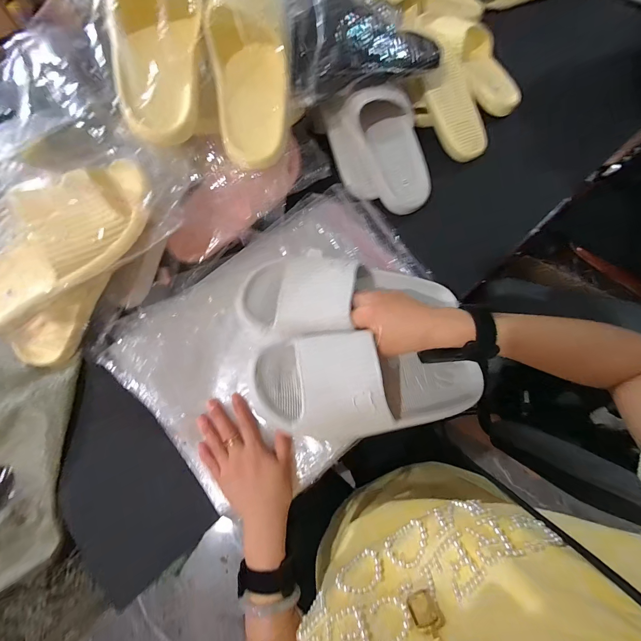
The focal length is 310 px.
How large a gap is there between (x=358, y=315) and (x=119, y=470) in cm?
46.6

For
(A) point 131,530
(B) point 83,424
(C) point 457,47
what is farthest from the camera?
(C) point 457,47

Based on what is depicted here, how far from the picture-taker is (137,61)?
0.337 meters

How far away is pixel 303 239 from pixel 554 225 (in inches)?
35.20

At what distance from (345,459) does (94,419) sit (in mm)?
444

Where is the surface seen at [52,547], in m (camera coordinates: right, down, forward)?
(-0.366, 0.309, 0.425)

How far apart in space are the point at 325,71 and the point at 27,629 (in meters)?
0.861

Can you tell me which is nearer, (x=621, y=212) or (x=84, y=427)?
(x=84, y=427)

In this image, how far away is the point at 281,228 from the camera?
46.7cm

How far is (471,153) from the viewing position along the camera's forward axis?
0.550 meters

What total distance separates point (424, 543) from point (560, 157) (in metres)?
1.053

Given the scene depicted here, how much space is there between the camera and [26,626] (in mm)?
427

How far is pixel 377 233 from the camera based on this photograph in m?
0.484

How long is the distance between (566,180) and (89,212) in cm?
109.7

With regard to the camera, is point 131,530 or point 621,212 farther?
point 621,212

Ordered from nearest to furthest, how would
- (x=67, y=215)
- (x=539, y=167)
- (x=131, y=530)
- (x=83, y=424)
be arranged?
1. (x=67, y=215)
2. (x=83, y=424)
3. (x=131, y=530)
4. (x=539, y=167)

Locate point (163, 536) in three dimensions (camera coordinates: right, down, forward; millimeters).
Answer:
(-274, 376, 541)

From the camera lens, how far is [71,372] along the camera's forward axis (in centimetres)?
43.0

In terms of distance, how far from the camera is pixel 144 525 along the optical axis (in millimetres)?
517

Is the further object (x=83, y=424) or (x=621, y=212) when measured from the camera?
(x=621, y=212)

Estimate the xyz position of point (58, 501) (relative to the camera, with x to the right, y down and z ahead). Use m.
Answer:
(-0.338, 0.234, 0.400)

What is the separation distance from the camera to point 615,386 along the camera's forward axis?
30.4 cm

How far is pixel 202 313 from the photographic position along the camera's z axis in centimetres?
43.1
